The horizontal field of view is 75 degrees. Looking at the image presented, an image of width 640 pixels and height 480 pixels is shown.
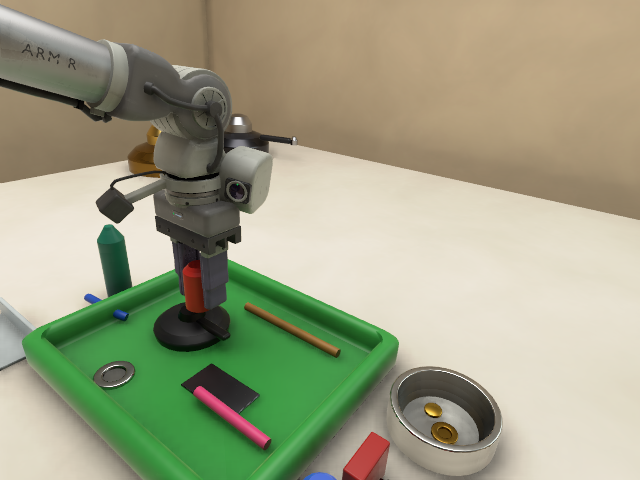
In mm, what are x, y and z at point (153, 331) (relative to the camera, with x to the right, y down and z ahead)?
(-215, 118, 536)

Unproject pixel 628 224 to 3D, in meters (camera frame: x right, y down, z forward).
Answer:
(0.772, -0.039, 1.039)

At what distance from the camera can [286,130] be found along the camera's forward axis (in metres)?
1.95

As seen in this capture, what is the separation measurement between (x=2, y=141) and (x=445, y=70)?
1.60m

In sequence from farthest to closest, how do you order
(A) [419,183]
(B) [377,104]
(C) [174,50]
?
(C) [174,50] > (B) [377,104] > (A) [419,183]

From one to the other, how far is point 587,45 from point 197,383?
1.36 meters

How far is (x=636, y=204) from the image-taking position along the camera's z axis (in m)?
1.24

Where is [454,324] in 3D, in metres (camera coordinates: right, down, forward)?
(0.200, 0.126, 0.619)

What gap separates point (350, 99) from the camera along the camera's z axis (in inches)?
66.86

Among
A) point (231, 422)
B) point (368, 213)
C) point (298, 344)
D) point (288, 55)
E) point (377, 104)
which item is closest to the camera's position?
point (231, 422)

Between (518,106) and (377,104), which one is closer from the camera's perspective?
(518,106)

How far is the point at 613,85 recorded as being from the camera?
1.19 meters

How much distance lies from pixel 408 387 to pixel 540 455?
0.14 meters

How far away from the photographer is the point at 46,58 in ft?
1.00

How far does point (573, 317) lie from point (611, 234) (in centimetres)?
45.0

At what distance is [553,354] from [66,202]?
3.395 feet

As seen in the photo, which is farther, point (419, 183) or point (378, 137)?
point (378, 137)

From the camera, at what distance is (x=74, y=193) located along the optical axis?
103.7cm

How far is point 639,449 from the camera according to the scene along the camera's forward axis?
435 mm

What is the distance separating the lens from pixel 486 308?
662 millimetres

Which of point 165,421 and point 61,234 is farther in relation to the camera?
point 61,234

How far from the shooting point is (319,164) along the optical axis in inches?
55.49

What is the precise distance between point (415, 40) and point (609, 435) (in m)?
1.37
